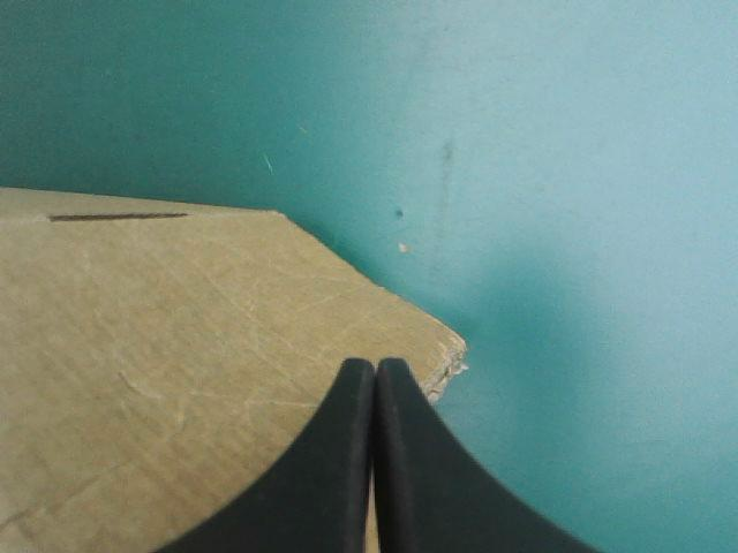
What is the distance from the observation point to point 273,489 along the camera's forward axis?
2.85 inches

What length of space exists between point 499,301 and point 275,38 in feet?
0.583

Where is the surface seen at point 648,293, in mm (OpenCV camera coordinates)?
(123, 19, 251)

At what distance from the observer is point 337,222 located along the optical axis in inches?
11.49

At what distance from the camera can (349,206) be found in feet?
0.950

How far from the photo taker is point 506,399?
267 mm

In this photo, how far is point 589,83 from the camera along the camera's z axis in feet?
0.845

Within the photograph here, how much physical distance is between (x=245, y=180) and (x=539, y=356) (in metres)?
0.174

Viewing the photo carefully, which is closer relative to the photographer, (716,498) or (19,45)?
(716,498)

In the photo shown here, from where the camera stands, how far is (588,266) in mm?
258

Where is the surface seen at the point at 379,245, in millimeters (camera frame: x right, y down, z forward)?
(6, -2, 285)

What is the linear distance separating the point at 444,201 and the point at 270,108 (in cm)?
10.5

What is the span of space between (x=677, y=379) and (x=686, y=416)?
16mm

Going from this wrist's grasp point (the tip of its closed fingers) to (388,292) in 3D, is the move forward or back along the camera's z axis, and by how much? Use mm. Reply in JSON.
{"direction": "forward", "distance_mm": 156}

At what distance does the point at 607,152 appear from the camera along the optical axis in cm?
25.6

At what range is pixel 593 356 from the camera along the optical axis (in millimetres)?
257

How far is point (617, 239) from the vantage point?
254 millimetres

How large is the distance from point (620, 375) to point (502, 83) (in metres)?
0.143

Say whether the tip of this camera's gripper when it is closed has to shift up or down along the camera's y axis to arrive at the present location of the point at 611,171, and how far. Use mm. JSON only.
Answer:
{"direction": "up", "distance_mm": 67}

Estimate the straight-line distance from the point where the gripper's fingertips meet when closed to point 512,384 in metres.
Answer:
0.162

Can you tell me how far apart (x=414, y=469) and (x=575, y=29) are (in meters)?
0.239

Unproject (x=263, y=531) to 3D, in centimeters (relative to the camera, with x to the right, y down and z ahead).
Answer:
(-1.1, 3.0, 6.2)

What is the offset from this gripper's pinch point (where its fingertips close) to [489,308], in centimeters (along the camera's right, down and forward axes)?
(5.6, -0.4, 14.7)
